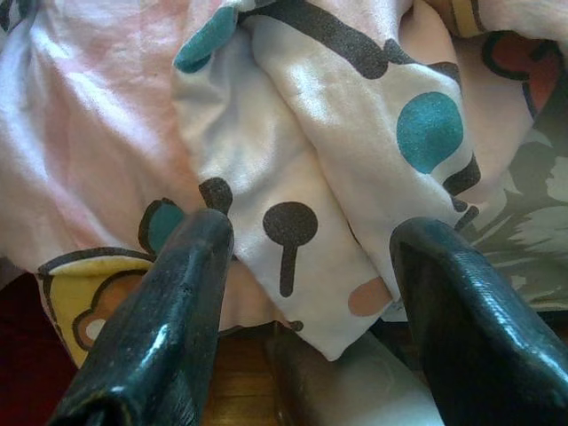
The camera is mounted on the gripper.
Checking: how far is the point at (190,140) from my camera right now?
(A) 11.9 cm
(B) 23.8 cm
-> A
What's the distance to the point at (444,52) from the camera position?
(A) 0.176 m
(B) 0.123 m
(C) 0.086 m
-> B
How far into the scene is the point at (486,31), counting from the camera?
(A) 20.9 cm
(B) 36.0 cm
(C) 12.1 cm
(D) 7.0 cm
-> C
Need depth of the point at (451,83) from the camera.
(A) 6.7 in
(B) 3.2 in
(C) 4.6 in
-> C
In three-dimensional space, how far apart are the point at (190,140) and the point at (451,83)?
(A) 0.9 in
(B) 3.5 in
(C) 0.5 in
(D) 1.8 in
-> B
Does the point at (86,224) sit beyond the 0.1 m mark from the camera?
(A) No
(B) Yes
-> B
